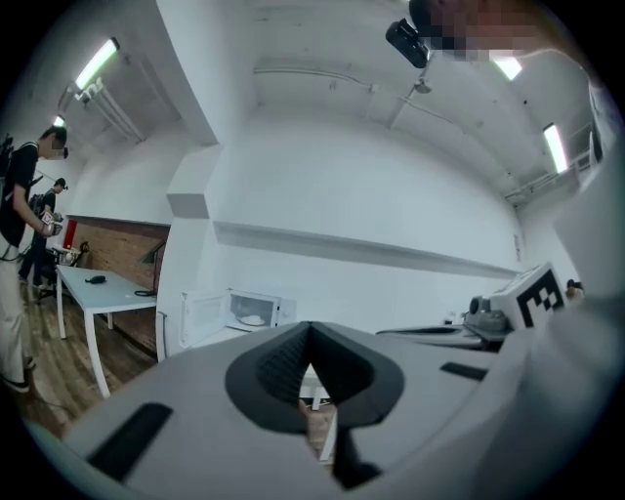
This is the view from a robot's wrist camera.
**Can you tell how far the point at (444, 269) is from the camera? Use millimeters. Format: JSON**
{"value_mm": 1287}

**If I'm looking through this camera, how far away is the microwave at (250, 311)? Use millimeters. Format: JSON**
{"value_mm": 1003}

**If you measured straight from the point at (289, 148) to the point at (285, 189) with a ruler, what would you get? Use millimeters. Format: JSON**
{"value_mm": 478}

